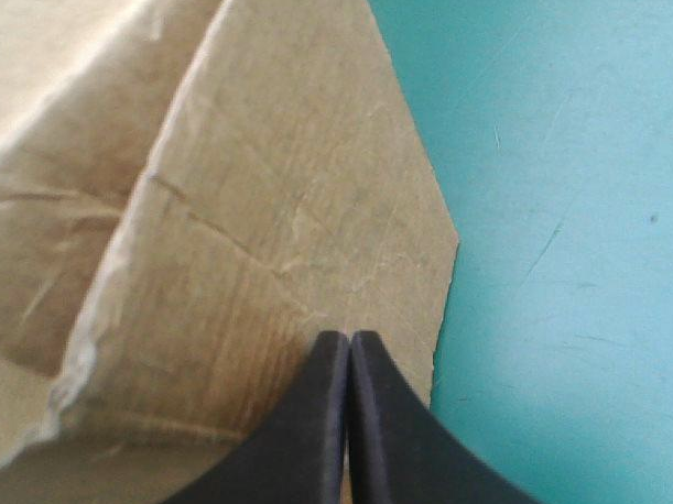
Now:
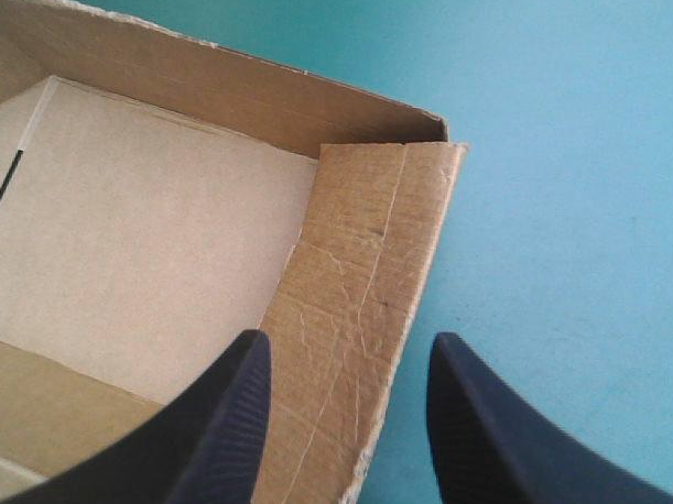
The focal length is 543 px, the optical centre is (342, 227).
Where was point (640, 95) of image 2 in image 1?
out of view
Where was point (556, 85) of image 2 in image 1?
out of view
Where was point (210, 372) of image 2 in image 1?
on the gripper
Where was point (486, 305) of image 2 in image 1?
[541, 5]
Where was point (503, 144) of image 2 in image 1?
out of view
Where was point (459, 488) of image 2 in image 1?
on the gripper
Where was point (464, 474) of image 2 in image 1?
on the gripper
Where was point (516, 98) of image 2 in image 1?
out of view
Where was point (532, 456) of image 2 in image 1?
on the gripper
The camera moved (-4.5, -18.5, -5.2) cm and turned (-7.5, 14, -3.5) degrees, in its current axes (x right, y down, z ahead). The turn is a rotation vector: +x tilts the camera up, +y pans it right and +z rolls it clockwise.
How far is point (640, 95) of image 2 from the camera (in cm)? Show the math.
In image 1: out of view, so can't triangulate
Depth by eye ≈ 32.6 cm
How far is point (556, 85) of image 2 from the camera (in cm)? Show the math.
In image 1: out of view, so can't triangulate
Depth by eye ≈ 33.2 cm
